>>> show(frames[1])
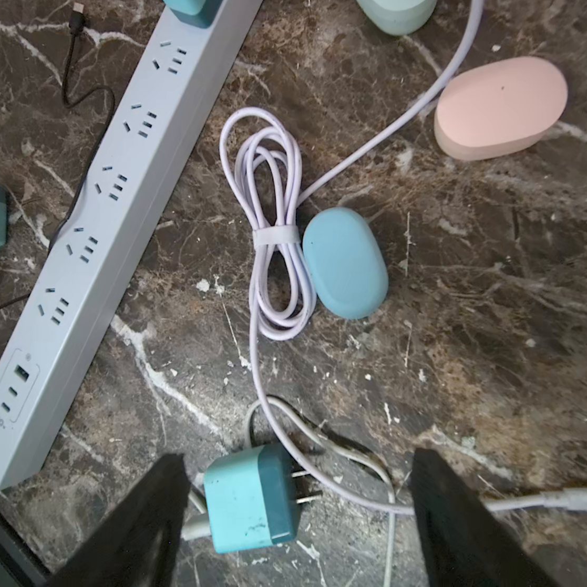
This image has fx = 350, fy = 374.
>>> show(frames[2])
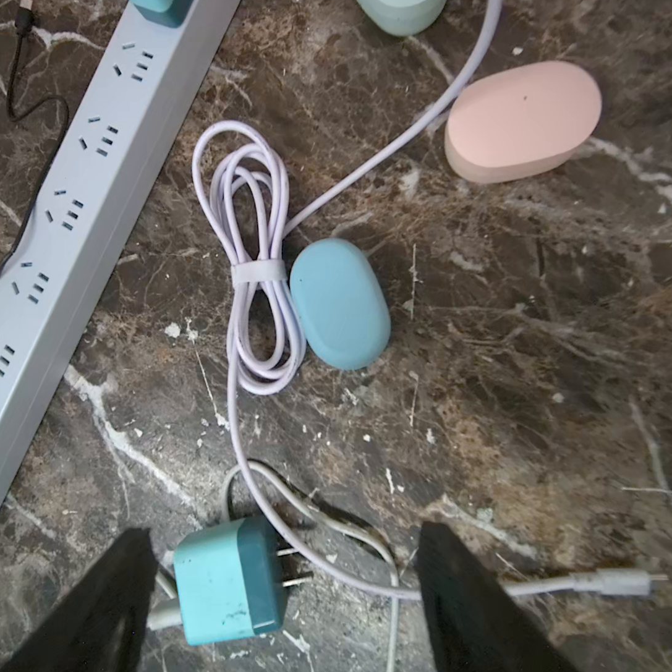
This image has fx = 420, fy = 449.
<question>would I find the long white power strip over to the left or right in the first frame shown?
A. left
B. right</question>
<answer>A</answer>
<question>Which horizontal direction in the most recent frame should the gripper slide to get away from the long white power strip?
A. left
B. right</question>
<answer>B</answer>
